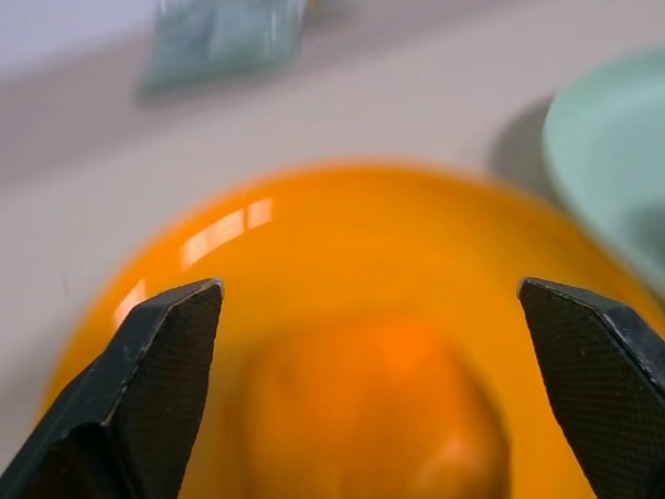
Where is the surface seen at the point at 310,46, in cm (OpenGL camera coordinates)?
(-1.8, 16.3, -35.0)

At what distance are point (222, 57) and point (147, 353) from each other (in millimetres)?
308

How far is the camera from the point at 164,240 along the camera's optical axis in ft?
0.599

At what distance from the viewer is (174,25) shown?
39.4cm

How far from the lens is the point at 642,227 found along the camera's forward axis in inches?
7.13

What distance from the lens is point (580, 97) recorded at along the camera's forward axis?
226 millimetres

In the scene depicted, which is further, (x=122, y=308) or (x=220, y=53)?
(x=220, y=53)

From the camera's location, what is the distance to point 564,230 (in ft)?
0.551

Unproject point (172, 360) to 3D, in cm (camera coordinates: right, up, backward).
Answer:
(-2.7, -1.9, -7.3)

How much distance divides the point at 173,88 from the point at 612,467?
0.346 m

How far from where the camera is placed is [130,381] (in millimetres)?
61

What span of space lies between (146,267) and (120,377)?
0.401ft

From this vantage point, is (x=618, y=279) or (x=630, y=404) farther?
(x=618, y=279)

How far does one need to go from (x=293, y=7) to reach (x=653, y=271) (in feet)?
1.051

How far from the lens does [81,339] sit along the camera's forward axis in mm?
154

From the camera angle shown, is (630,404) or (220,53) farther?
(220,53)

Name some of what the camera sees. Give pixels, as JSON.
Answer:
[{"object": "orange ball", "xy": [378, 432]}]

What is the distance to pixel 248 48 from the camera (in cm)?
32.5
